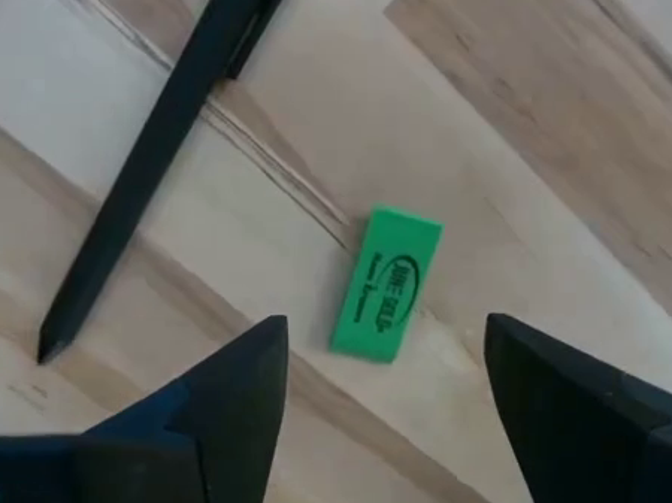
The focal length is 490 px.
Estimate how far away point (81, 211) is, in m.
0.133
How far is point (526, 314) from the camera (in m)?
0.144
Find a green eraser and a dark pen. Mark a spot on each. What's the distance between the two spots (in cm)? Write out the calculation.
Green eraser: pixel (402, 236), depth ≈ 13.3 cm
Dark pen: pixel (242, 5), depth ≈ 11.5 cm
Gap across the image ≈ 6.8 cm
Depth gap = 13.3 - 11.5 = 1.8 cm
Distance = sqrt(gap across the image^2 + depth gap^2) = sqrt(6.8^2 + 1.8^2) = 7.0 cm
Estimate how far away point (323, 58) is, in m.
0.120
